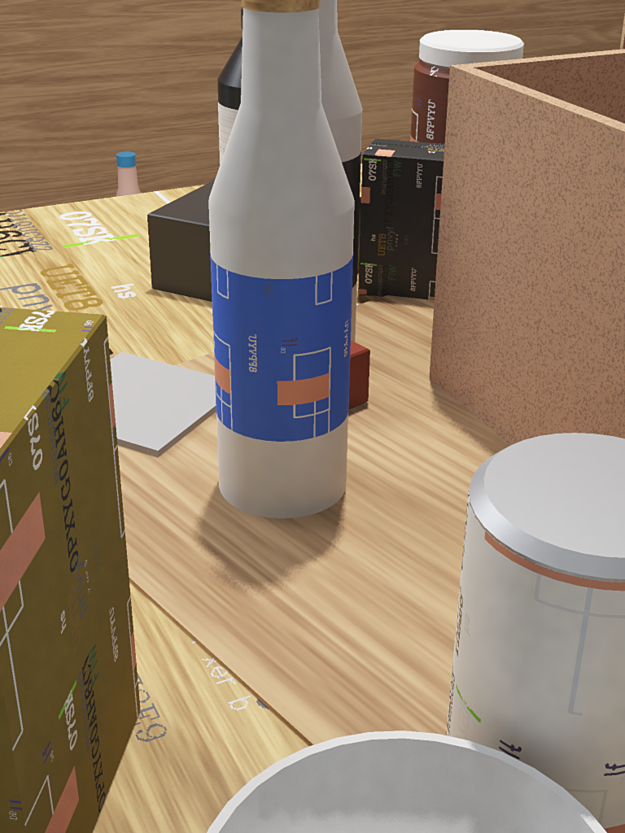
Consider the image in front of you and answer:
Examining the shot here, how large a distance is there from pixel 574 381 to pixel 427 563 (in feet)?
0.352

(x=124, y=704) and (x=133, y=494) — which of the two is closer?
(x=124, y=704)

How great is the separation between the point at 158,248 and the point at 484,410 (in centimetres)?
25.9

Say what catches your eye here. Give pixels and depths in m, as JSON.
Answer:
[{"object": "bottle", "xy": [281, 277], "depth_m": 0.449}]

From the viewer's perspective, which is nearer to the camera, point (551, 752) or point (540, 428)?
point (551, 752)

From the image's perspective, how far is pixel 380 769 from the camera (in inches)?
13.09

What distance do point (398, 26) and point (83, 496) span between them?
306.6 centimetres

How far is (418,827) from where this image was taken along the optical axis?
1.094ft

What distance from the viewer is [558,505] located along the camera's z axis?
0.317 meters

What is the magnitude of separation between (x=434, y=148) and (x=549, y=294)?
22.5 cm

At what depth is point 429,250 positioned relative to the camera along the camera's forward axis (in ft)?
2.324

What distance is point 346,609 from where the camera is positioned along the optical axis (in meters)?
0.449

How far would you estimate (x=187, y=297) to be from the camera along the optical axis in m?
0.729

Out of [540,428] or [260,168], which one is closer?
[260,168]

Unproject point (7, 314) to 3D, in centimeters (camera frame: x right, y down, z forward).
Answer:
(-8.8, -3.0, 32.5)

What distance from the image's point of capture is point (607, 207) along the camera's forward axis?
1.506ft

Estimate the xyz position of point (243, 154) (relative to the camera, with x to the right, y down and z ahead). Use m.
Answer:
(-0.027, -0.102, 0.438)

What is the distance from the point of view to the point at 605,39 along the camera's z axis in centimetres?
344.6
